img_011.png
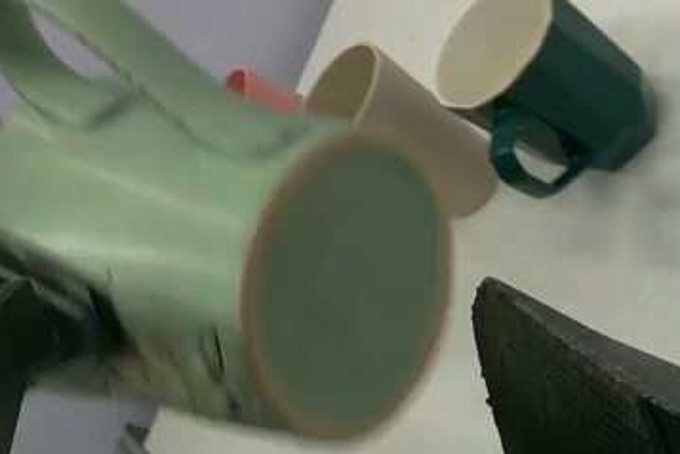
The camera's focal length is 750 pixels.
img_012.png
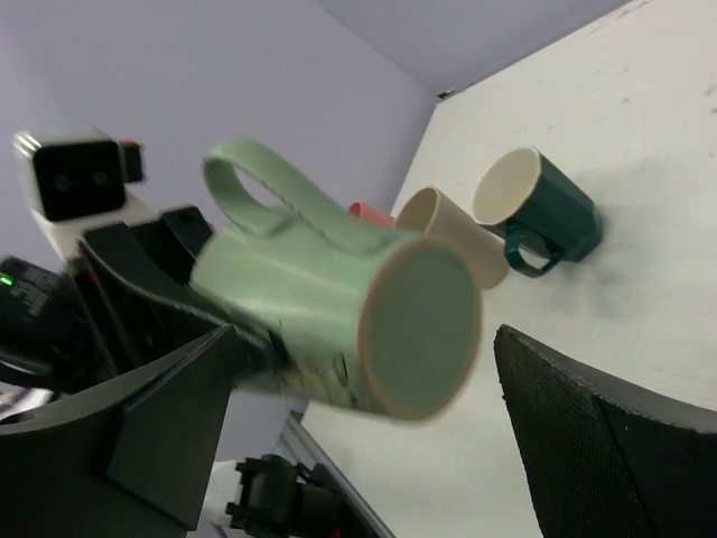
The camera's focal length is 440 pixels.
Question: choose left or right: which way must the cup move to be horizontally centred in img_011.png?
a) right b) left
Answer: b

